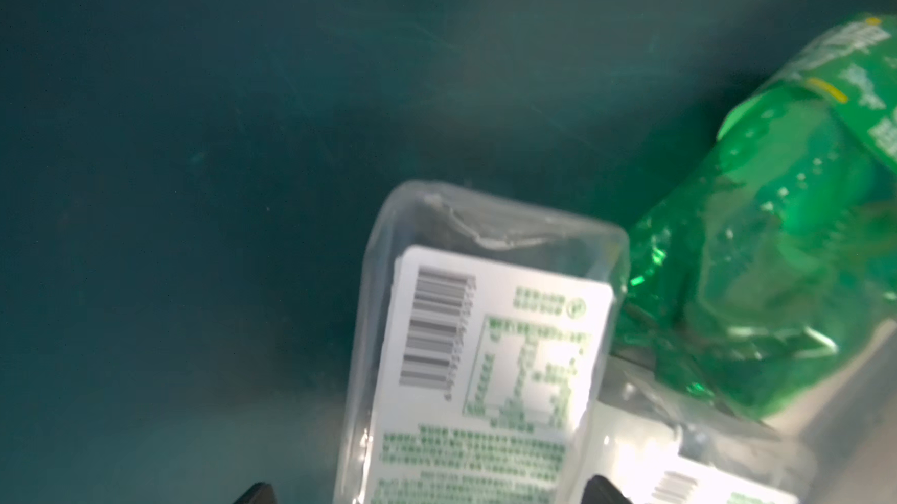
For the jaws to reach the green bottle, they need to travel 9.3 cm right, 5.7 cm up and 2.2 cm forward.
